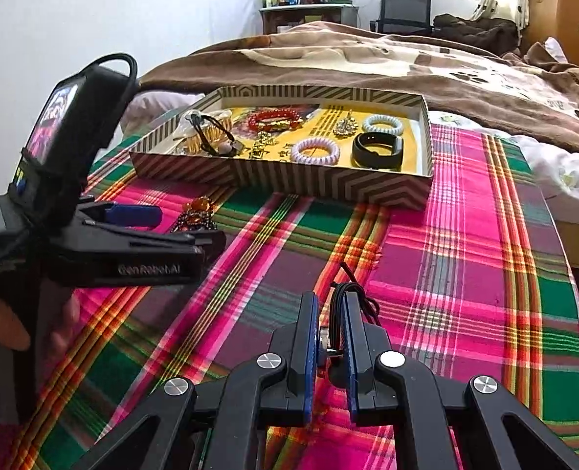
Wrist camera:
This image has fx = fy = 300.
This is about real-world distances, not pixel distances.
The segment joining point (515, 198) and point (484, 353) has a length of 18.6 cm.
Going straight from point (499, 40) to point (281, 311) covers 250.9 cm.
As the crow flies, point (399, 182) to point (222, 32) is 217.8 cm.
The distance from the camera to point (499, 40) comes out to 148.0 cm.
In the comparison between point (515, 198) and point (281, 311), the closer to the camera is point (281, 311).
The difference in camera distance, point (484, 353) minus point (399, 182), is -8.5 cm.
